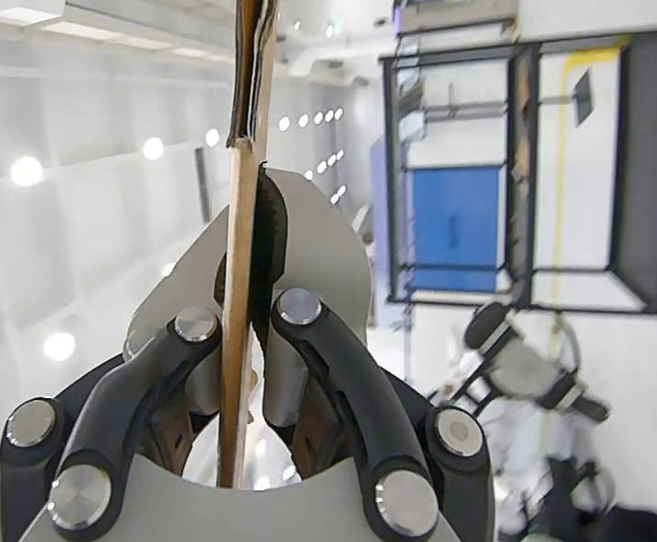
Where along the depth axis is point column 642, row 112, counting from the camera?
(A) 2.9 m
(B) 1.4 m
(B) 1.4 m

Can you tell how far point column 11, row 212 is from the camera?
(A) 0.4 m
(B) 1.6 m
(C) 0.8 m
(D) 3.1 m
(D) 3.1 m

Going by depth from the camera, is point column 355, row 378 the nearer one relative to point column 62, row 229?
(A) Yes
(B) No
(A) Yes

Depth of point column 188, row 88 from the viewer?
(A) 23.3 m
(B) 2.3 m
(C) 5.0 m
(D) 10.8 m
(C) 5.0 m

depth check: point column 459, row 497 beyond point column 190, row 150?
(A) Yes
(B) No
(B) No

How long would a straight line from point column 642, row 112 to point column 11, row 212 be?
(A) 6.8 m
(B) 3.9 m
(B) 3.9 m

